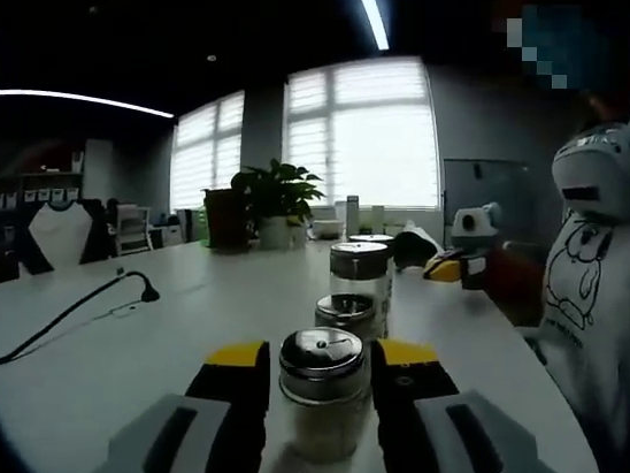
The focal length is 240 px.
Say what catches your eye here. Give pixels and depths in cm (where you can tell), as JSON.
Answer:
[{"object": "taller jar", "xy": [361, 279], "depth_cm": 20.8}, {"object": "white desk", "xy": [120, 365]}, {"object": "seasoning bottle", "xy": [322, 405], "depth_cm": 10.1}]

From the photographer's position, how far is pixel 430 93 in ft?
6.594

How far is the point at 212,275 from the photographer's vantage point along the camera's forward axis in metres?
0.576

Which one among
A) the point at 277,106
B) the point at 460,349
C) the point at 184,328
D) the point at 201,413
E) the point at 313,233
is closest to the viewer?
the point at 201,413

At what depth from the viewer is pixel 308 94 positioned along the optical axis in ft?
8.547

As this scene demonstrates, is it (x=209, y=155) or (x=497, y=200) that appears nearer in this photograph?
(x=497, y=200)

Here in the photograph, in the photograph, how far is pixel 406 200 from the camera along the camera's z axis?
2311 mm

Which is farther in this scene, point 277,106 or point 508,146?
point 277,106

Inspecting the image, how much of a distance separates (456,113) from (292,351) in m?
2.679

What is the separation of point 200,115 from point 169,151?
89.2 cm

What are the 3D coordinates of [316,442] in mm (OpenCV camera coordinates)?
(0, 127, 109)

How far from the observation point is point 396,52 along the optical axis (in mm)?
2089

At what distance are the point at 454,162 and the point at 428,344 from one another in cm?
212.9

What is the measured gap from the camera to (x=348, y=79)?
7.817ft

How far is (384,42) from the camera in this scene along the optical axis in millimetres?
1748

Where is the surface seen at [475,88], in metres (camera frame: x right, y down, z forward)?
(1.690, -1.586, 1.789)

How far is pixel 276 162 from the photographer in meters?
1.014

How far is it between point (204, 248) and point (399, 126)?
2203 millimetres
